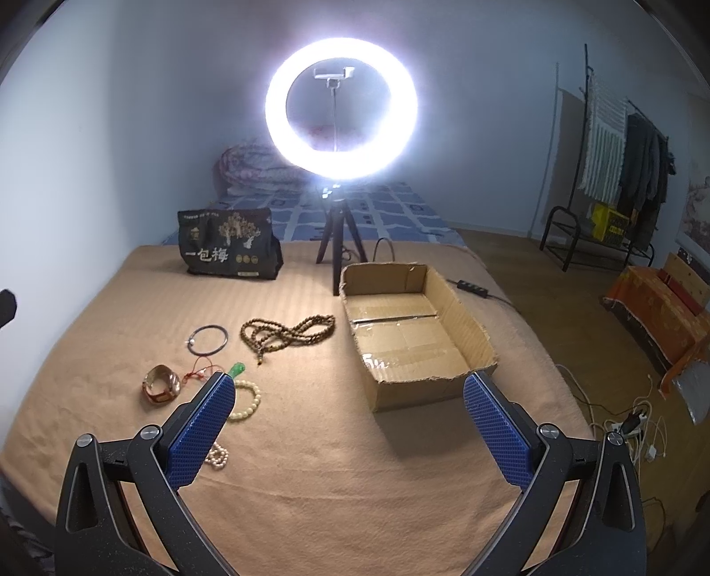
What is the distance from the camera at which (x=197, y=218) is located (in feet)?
1.633

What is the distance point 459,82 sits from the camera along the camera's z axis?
1224 millimetres

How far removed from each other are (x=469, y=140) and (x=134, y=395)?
6.505ft

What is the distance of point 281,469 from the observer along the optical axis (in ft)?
0.783

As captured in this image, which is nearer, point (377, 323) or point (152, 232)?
point (377, 323)

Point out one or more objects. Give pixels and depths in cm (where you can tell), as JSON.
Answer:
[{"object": "black bag", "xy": [229, 251], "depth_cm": 52.5}, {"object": "open cardboard box", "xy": [479, 337], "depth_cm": 34.3}, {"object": "lit ring light", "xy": [341, 109]}]

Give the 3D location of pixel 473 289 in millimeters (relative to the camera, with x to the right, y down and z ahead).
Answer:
(256, -12, 526)

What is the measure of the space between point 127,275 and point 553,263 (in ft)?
7.145

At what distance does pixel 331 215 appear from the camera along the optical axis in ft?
1.635

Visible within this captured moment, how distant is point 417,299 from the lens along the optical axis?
49.5cm

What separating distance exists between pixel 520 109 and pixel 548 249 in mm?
1040

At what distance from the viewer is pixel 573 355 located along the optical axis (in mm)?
807

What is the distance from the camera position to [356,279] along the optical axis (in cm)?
48.4

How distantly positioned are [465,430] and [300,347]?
0.841 feet

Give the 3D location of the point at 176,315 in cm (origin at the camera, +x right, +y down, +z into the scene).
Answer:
(-31.7, 3.9, 42.9)

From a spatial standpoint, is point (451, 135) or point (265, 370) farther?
point (451, 135)

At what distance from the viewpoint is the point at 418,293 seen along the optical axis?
51.4 cm

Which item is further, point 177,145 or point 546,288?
point 546,288
